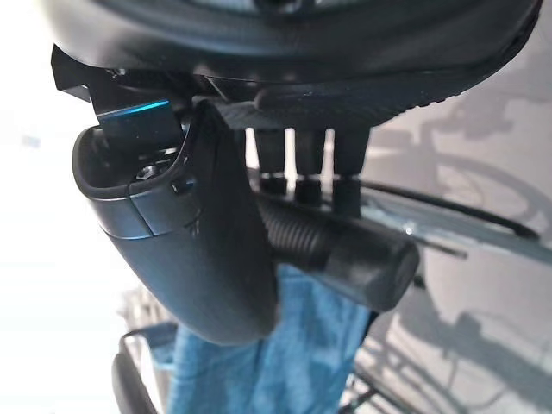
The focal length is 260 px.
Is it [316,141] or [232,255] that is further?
[316,141]

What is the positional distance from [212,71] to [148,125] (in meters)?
0.020

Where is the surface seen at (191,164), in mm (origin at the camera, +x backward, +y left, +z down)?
(-62, 20, -12)

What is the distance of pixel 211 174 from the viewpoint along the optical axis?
67 millimetres

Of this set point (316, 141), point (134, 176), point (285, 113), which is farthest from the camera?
point (316, 141)

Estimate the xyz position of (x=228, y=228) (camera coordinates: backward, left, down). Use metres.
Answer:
(-0.074, 0.013, 0.004)

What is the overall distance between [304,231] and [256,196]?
0.108 ft

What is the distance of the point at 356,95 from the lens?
7.2cm

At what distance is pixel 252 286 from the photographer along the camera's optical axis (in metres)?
0.090

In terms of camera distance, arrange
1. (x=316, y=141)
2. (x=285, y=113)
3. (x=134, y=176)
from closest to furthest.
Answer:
1. (x=134, y=176)
2. (x=285, y=113)
3. (x=316, y=141)

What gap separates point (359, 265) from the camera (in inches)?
3.68

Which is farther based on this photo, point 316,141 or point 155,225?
point 316,141

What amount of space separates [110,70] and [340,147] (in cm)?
10.2

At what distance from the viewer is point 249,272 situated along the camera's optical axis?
8.7cm

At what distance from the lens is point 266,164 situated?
0.139 meters

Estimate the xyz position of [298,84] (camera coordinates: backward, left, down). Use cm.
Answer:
(-6.1, -0.5, -3.1)

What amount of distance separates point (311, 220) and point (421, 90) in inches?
2.30

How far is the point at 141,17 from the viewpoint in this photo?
4.5cm

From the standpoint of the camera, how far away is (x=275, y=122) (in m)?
0.101

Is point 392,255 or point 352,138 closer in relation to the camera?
point 392,255

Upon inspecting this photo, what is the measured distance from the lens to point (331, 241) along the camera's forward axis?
100 mm

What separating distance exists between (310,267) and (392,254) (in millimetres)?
31
